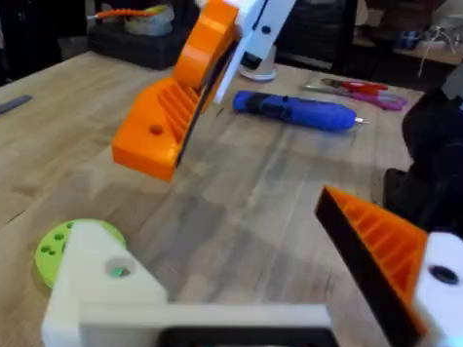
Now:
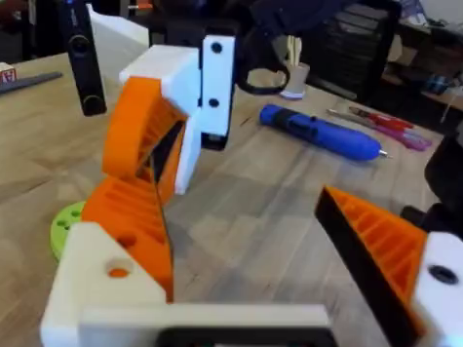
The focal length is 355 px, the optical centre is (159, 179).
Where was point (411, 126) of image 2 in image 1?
[386, 87]
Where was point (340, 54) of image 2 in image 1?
[308, 26]
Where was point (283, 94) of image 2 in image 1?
[254, 77]
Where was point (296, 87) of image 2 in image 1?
[266, 68]
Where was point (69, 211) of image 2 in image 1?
[52, 235]
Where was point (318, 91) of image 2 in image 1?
[289, 68]
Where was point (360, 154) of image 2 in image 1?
[336, 125]
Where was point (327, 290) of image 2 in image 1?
[320, 268]
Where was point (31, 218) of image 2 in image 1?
[16, 249]
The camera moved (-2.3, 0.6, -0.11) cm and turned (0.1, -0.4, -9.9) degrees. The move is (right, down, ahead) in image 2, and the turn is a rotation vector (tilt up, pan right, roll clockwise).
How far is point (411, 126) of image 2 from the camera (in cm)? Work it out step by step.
In image 1: (386, 87)
Lens distortion: small
Corrected for the turn = (386, 87) rotated by (-0.1, 0.4, 9.9) degrees = (402, 128)
Disparity in x = 402 - 411 = -9 px, too small to triangulate
Depth by eye ≈ 77.9 cm
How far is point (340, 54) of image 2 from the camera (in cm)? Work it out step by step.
In image 1: (308, 26)
Lens distortion: small
Corrected for the turn = (308, 26) rotated by (-0.1, 0.4, 9.9) degrees = (335, 54)
Disparity in x = 335 - 340 = -5 px, too small to triangulate
Depth by eye ≈ 167.2 cm
